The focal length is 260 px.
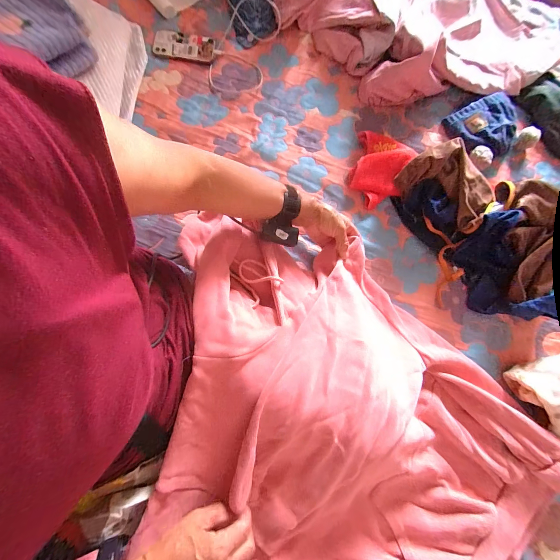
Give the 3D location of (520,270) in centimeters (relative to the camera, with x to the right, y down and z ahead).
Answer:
(47.3, -1.9, 50.9)

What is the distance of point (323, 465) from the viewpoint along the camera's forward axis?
1.234ft

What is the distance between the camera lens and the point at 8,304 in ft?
0.404

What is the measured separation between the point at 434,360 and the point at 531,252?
289 mm

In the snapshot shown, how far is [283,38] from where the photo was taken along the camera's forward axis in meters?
0.678

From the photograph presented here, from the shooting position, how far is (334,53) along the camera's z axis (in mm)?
656

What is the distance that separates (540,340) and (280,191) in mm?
616

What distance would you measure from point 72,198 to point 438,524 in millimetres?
681

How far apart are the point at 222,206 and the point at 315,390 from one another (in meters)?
0.302

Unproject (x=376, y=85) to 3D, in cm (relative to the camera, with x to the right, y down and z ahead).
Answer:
(22.5, -45.1, 60.0)

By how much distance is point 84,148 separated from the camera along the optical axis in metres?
0.148

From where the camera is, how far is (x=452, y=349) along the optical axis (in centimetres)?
51.8

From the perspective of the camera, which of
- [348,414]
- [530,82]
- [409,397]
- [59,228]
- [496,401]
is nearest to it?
[59,228]

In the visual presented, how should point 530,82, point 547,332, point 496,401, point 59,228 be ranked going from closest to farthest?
point 59,228 → point 496,401 → point 547,332 → point 530,82

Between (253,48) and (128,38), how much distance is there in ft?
0.959

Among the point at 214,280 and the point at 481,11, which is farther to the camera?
the point at 481,11

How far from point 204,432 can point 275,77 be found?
2.584 ft

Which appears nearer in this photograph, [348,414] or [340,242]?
[348,414]

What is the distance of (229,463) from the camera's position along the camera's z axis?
410 mm

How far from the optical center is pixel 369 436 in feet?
1.235

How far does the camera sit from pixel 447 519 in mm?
451

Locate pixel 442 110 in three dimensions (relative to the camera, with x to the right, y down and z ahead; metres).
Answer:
(0.400, -0.417, 0.635)

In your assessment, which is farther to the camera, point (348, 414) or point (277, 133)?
point (277, 133)
